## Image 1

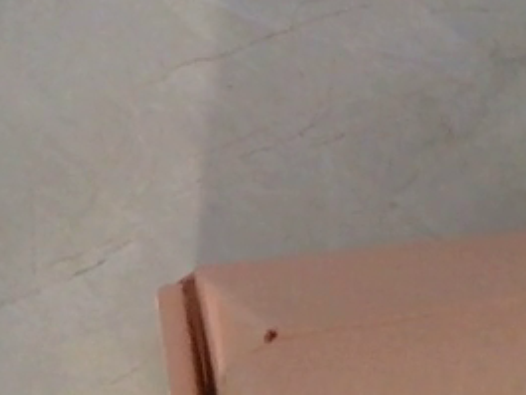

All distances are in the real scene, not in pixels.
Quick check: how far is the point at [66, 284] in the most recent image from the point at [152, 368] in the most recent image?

3cm or so.

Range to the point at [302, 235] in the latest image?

It's 20cm away.

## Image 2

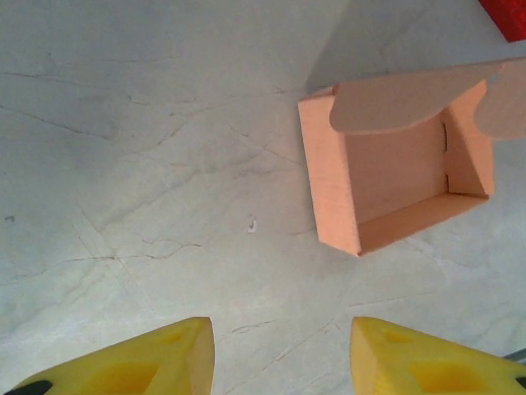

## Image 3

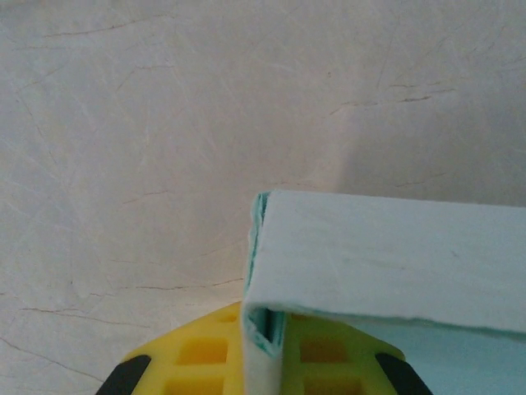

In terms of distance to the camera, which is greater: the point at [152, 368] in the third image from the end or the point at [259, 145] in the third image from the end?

The more distant is the point at [259, 145] in the third image from the end.

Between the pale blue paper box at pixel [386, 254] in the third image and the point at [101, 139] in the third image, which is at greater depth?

That's the point at [101, 139] in the third image.

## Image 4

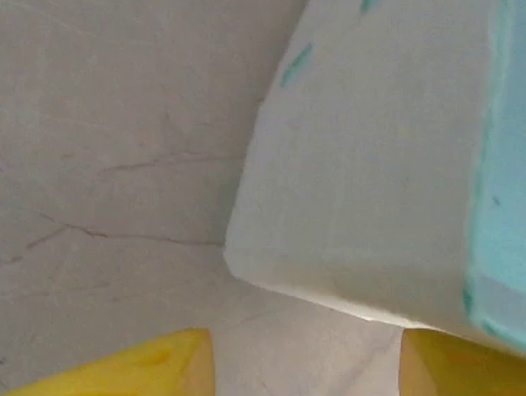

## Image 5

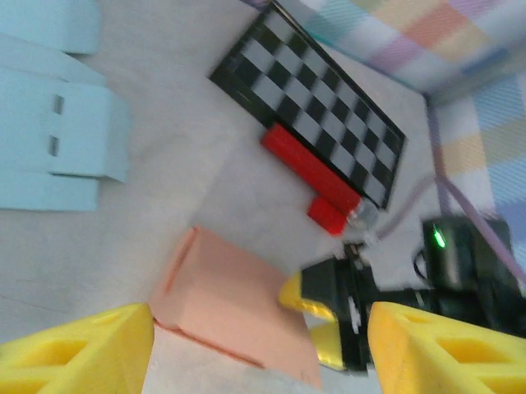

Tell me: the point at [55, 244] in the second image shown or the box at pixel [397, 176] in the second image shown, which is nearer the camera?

Closer: the point at [55, 244] in the second image shown

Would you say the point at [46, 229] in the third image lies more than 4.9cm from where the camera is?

Yes

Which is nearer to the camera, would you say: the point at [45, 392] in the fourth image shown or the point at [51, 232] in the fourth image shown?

It looks like the point at [45, 392] in the fourth image shown is nearer.

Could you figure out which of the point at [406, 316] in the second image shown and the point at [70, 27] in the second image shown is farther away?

The point at [406, 316] in the second image shown, by depth.

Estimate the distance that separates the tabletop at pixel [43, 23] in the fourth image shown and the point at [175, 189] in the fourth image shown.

The distance is about 5cm.

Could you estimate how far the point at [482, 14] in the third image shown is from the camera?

The camera is 10cm from the point at [482, 14] in the third image shown.

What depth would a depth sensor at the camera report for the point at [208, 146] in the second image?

It's roughly 25cm from the lens.

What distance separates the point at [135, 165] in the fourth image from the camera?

The camera is 15cm from the point at [135, 165] in the fourth image.

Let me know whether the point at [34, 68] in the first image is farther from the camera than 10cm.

Yes

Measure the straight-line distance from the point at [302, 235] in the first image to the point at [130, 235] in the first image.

The distance is about 4cm.

